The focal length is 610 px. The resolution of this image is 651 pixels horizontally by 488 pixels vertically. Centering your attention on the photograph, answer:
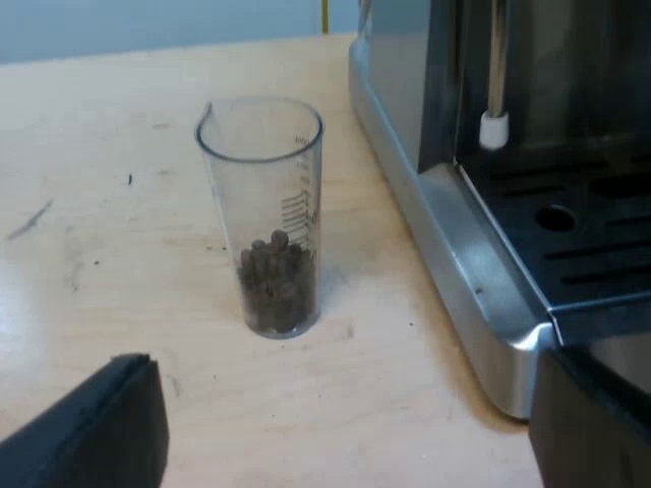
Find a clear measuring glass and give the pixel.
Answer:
(262, 218)

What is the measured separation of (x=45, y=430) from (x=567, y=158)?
0.994 ft

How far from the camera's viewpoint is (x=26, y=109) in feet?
1.611

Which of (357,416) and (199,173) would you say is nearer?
(357,416)

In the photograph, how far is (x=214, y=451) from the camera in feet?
0.876

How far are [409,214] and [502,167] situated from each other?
2.19 inches

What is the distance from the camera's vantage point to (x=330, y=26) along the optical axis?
39.87 inches

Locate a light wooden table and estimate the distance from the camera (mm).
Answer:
(102,204), 398 mm

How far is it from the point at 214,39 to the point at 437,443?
0.885 metres

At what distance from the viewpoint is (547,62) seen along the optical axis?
0.302 meters

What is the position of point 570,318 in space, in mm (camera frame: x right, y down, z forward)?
(94, 24, 246)

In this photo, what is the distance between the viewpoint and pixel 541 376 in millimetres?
116

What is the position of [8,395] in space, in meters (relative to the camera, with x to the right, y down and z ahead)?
(-0.152, 0.064, 0.290)

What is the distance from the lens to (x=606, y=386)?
0.319ft

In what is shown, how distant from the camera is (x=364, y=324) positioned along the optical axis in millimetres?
319

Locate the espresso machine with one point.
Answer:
[448,204]

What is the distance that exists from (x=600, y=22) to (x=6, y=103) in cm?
44.0

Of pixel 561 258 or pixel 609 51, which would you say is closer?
pixel 561 258

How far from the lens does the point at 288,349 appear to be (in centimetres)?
30.7

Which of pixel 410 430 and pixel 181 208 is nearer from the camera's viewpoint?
pixel 410 430
